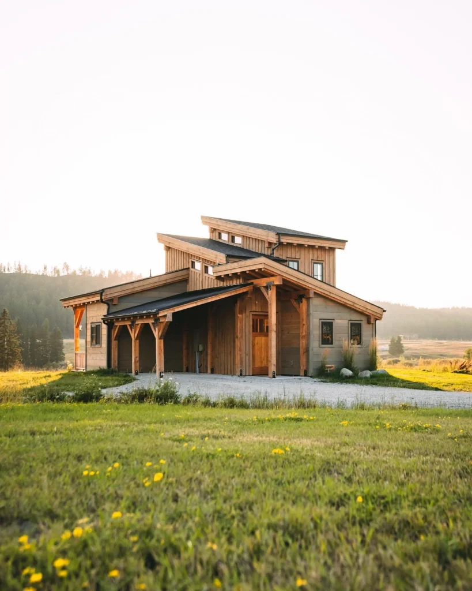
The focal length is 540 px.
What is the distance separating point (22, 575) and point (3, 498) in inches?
55.5

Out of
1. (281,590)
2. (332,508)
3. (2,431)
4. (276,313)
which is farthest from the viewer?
(276,313)

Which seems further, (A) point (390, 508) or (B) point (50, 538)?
(A) point (390, 508)

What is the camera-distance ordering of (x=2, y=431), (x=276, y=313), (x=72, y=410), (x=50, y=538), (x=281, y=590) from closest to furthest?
(x=281, y=590), (x=50, y=538), (x=2, y=431), (x=72, y=410), (x=276, y=313)

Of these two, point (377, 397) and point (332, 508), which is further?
point (377, 397)

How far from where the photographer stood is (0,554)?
320 centimetres

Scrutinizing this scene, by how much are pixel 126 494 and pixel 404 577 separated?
2.18 meters

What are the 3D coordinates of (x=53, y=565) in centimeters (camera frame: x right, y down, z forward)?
(-105, 155, 309)

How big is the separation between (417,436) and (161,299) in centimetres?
1979

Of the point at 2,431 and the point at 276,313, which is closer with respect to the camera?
the point at 2,431

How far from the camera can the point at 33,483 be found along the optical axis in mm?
4562

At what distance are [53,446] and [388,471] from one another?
3.64m

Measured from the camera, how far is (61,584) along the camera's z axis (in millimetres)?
2945

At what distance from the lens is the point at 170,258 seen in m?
29.0

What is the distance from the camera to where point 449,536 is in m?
3.53

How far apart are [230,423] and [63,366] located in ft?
249

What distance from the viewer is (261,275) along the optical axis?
72.4ft

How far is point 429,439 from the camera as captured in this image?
7.02m

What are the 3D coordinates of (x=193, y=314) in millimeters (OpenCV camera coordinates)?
(-2010, 922, 25641)

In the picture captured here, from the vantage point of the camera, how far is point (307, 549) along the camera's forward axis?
133 inches

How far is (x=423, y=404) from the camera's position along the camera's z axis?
13023mm

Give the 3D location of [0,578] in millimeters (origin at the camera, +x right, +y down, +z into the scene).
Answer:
(-1314, 1576, 2992)

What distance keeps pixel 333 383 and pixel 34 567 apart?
55.7 feet
